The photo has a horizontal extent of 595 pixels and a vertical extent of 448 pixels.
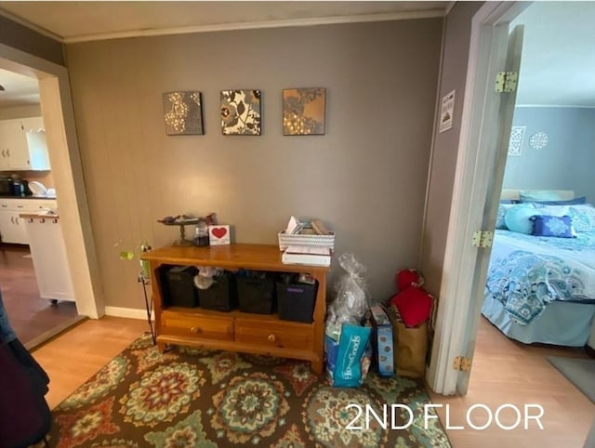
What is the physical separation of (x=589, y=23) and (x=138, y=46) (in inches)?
122

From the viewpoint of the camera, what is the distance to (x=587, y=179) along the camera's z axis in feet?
11.9

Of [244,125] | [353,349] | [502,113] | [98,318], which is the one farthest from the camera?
[98,318]

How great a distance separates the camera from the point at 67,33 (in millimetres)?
1880

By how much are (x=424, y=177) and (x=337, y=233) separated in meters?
0.71

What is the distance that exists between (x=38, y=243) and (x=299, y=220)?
249 cm

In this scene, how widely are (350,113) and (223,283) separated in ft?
4.71

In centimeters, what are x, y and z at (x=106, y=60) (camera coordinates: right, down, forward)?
(-143, -123, 193)

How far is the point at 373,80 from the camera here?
169 cm

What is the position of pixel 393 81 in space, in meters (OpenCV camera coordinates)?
(0.63, -0.93, 1.68)

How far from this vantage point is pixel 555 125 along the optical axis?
3580 millimetres

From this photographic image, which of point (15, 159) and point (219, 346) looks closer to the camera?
point (219, 346)

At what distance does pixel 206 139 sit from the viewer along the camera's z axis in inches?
76.2

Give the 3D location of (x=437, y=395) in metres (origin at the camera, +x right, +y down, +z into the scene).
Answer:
(0.85, 1.04, 1.56)

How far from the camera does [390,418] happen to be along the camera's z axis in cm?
139

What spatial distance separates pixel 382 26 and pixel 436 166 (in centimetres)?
95

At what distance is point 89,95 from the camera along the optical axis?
200cm

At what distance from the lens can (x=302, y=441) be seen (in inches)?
49.8

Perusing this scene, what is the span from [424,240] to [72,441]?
7.47 feet

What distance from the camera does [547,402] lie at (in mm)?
1511

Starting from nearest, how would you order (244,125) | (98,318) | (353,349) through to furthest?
1. (353,349)
2. (244,125)
3. (98,318)

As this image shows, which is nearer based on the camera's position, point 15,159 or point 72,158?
point 72,158

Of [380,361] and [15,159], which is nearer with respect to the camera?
[380,361]
